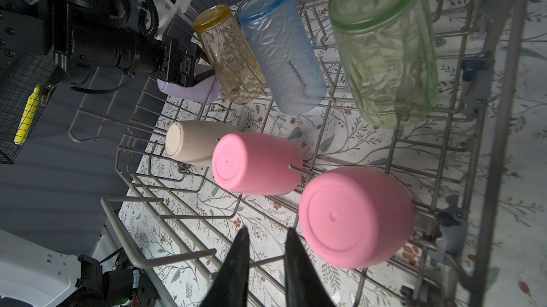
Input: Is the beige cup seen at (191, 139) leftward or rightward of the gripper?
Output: left
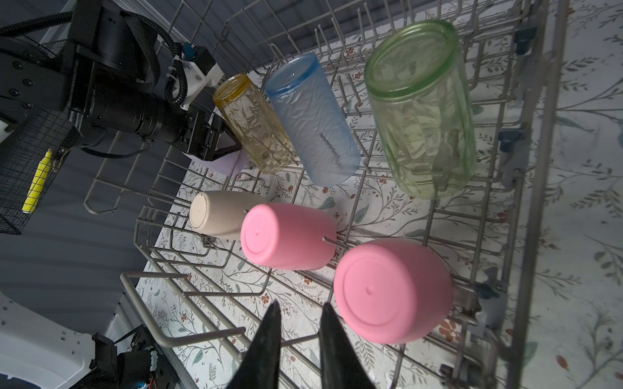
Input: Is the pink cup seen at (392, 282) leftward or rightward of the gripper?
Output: right
